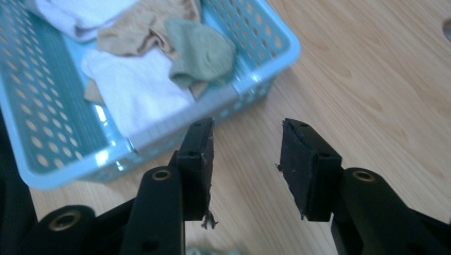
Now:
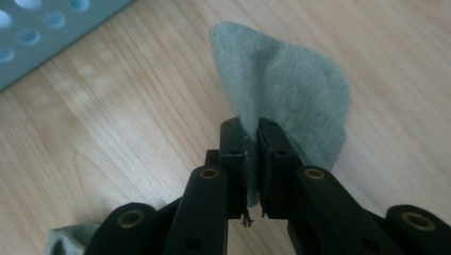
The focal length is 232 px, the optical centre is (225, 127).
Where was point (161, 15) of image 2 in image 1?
[246, 125]
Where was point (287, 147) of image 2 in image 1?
on the gripper
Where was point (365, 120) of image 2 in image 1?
hidden
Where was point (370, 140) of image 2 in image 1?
hidden
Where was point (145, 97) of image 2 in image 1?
[233, 173]
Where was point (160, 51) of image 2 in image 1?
[244, 146]
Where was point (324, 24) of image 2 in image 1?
[340, 142]
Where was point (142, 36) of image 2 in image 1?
[234, 136]
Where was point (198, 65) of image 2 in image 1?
[265, 157]
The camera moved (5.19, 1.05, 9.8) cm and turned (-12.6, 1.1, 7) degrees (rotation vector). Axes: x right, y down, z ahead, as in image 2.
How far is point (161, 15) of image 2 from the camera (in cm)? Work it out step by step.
Same point in image 1: (246, 125)
Lens distortion: small
Without the rotation = (246, 125) rotated by (12.6, -1.1, -7) degrees = (238, 71)
Disparity in x = 238 − 161 = 77 px
Pixels from centre = 238 − 225 = 13 px
Depth = (focal length × move right − pixels from centre × move ahead) ÷ disparity = (232 × 5.19 − 13 × 9.8) ÷ 77 = (1204.08 − 127.4) ÷ 77 = 1076.68 ÷ 77 = 14.0 cm
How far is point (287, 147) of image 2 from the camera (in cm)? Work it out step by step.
Same point in image 1: it moves with the camera, so can't triangulate
Depth ≈ 8.2 cm
